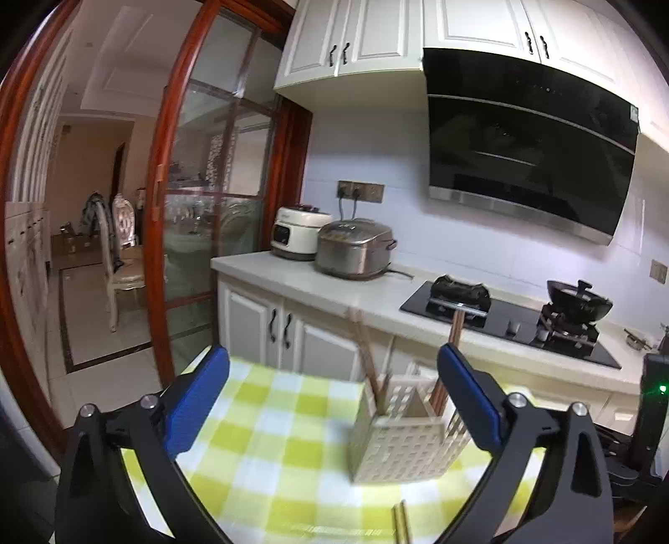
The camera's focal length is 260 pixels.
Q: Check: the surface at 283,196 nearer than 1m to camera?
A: no
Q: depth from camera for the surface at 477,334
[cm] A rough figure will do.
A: 58cm
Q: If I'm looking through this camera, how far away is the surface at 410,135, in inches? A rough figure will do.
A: 42in
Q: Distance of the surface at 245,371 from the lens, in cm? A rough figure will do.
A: 49cm
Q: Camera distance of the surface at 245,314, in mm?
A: 963mm
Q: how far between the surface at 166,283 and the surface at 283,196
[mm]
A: 808mm
